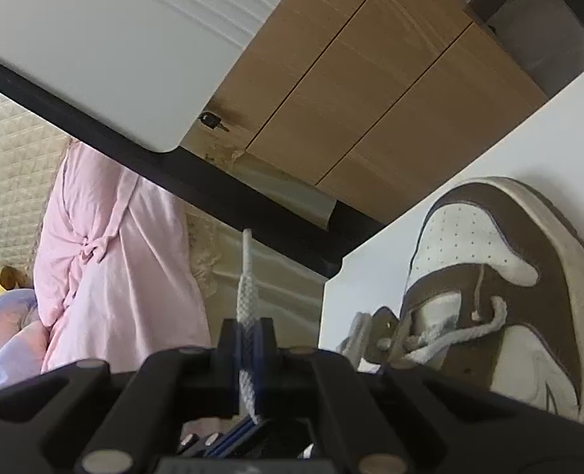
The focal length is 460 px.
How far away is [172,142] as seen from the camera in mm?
361

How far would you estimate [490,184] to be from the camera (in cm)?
25.4

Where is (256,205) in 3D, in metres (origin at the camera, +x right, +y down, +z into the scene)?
(-0.032, -0.028, 0.419)

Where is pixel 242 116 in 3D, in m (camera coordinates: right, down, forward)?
(-0.077, -0.190, 0.719)

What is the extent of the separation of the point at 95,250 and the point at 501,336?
2.234 feet

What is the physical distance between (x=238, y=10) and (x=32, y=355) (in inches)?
39.96

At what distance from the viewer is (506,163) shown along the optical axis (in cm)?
30.1

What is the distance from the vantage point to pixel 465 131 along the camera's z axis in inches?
29.06

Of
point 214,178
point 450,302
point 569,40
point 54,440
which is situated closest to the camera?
point 54,440

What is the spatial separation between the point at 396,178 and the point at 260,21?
58.4 centimetres

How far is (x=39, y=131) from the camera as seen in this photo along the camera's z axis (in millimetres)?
1081

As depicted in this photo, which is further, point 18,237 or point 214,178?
point 18,237

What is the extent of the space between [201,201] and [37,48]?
19.1 centimetres

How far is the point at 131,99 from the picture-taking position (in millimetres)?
334

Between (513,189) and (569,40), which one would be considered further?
(569,40)

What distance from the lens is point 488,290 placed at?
196mm

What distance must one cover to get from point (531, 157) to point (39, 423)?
1.016 feet

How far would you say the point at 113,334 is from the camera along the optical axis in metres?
0.589

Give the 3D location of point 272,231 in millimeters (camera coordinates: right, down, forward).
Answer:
(-18, -5, 420)

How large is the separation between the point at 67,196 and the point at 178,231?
24.8 cm

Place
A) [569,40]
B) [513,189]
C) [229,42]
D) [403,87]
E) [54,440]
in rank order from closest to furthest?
[54,440]
[513,189]
[229,42]
[403,87]
[569,40]

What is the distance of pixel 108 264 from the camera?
0.674 m

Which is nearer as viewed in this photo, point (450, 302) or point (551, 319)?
point (551, 319)
